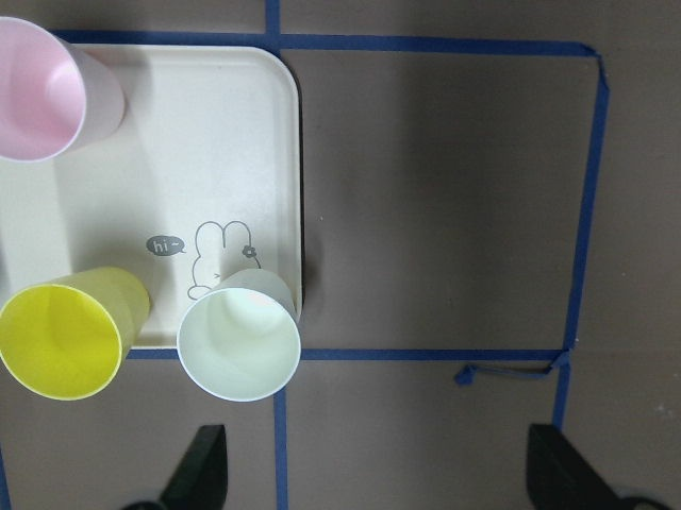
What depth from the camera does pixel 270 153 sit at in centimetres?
36.0

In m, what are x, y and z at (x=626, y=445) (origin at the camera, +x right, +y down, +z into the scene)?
(0.251, 0.168, 0.436)

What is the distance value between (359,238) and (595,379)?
237 mm

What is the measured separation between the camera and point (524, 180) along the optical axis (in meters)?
0.37

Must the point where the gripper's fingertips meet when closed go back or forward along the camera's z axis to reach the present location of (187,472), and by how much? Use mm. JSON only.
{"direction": "back", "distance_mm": 43}

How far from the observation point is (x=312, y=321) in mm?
396

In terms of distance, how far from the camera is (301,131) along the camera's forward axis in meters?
0.36

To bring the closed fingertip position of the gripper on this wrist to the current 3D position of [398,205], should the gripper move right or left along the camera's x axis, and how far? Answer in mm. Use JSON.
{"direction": "right", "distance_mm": 30}

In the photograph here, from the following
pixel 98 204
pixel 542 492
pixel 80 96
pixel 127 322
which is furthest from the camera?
pixel 98 204

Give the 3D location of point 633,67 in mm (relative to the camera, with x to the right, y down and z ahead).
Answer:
(211, -138, 357)

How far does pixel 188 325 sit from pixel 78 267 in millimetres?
126

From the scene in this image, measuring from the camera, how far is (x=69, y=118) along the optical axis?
0.34m

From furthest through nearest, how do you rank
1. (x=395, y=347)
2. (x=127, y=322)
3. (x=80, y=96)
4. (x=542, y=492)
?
(x=395, y=347) → (x=80, y=96) → (x=127, y=322) → (x=542, y=492)

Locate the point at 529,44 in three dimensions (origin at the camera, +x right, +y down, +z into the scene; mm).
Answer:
(132, -152, 350)

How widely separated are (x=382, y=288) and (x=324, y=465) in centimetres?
16.8

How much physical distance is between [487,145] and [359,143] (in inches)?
3.77

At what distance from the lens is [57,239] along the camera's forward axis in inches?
14.57

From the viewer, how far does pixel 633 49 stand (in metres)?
0.35

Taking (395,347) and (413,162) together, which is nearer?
(413,162)

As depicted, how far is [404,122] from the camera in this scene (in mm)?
361

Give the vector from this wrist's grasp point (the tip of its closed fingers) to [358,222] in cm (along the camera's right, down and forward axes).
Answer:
(-0.1, -8.4, 21.8)

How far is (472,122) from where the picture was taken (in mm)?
362

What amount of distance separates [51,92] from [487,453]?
0.44 metres

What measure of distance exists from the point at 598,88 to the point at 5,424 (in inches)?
21.13

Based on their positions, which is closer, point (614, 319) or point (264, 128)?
point (264, 128)

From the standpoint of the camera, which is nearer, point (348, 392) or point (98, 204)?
point (98, 204)

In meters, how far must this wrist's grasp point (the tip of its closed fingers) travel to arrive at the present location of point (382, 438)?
0.28
